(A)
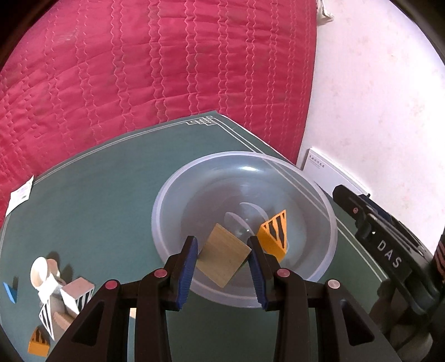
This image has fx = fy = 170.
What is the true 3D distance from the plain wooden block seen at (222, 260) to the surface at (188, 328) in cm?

9 centimetres.

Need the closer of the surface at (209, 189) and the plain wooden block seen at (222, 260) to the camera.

The plain wooden block seen at (222, 260).

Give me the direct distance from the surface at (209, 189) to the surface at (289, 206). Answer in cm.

12 centimetres.

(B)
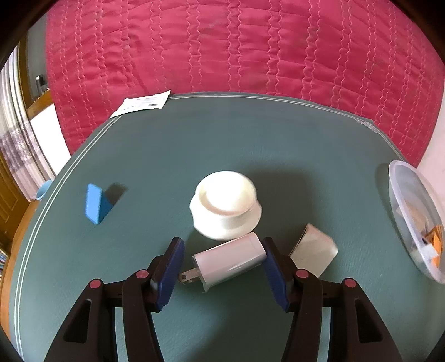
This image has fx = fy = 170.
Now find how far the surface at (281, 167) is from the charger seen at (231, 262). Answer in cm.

14 centimetres.

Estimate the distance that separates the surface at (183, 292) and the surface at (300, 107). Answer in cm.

42 centimetres.

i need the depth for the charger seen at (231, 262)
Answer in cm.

10 centimetres.

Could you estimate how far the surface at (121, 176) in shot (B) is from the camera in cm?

19 centimetres.

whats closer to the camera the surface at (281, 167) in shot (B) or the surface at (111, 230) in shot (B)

The surface at (111, 230) in shot (B).

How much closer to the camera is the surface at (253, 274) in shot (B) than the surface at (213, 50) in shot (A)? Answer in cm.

24 centimetres.

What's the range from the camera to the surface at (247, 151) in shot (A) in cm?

34 centimetres.

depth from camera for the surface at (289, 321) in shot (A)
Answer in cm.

5 centimetres.

